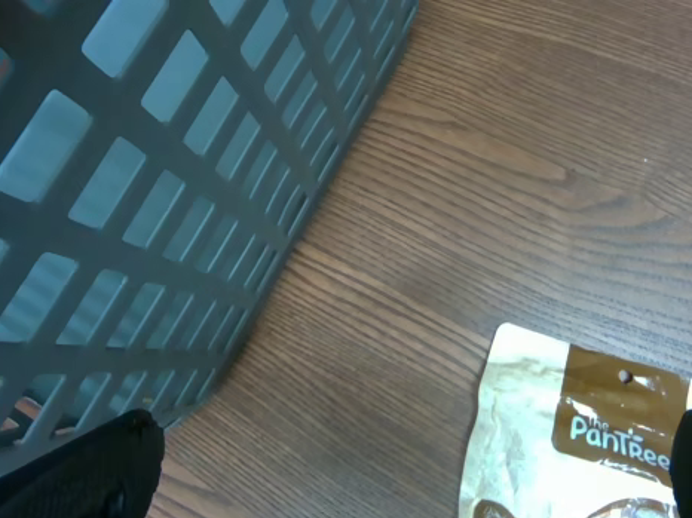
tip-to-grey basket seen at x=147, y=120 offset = Left 8 centimeters / up 5 centimeters / forward 7 centimeters
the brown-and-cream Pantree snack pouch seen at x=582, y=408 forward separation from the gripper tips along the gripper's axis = 13 centimeters
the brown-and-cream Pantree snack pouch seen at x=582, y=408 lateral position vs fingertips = Right 10 centimeters
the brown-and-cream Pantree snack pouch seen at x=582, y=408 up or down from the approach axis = Down
